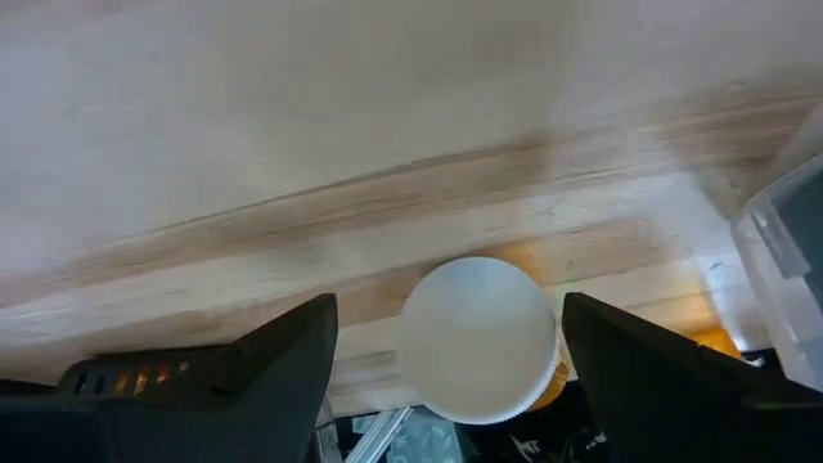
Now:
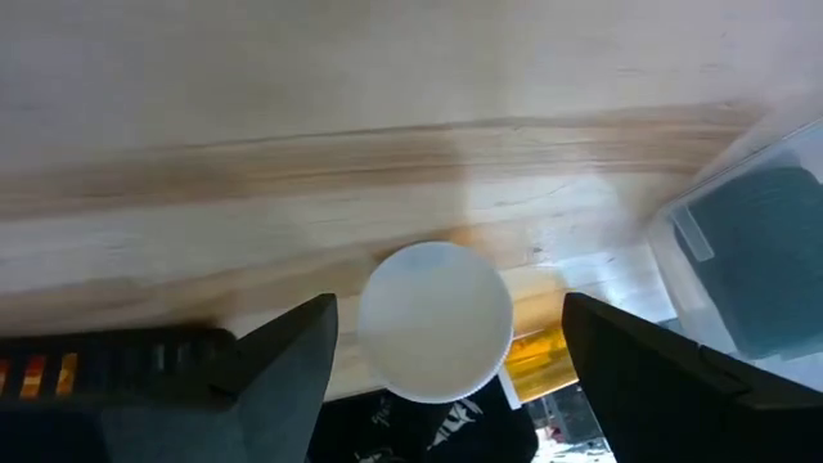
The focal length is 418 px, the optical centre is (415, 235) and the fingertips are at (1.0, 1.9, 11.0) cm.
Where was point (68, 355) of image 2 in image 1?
[182, 364]
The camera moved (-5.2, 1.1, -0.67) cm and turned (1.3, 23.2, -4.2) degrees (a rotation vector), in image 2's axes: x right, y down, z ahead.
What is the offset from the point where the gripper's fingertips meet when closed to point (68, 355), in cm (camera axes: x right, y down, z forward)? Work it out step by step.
Match in image 1: (182, 364)
Lens distortion: small
With the camera's turn undone = (182, 364) rotated by (-1.3, -23.2, 4.2) degrees = (-147, 401)
Shift in x = -147 - 68 = -215 px
Pixels from centre = -147 - 415 = -562 px
Depth = (focal length * move right - pixels from centre * move ahead) / shift = (418 * (-5.2) - (-562) * (-0.67)) / (-215) = (-2173.6 - 376.54) / (-215) = -2550.14 / (-215) = 11.9 cm
Right of the camera = (x - centre x) * depth / focal length = (68 - 415) * 11.9 / 418 = -9.9 cm
Down from the camera = (y - centre y) * depth / focal length = (355 - 235) * 11.9 / 418 = 3.4 cm
From the fingertips = (right, down, depth) - fingertips = (-9.9, 3.4, 11.9) - (1.0, 1.9, 11.0) = (-10.9, 1.5, 0.9) cm
Is that point where the fingertips would close? no
